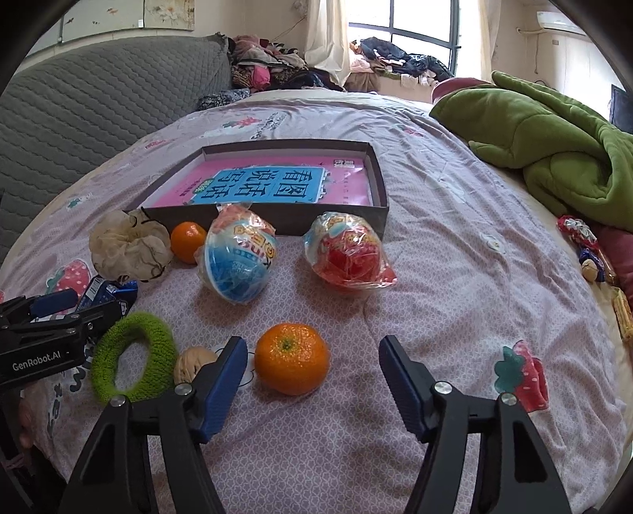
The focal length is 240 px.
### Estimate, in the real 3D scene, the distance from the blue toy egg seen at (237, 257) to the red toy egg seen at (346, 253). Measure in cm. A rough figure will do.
About 6 cm.

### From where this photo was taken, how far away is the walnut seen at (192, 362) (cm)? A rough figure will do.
About 11 cm.

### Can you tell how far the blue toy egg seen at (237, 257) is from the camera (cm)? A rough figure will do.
About 14 cm.

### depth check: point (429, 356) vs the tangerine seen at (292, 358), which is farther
Point (429, 356).

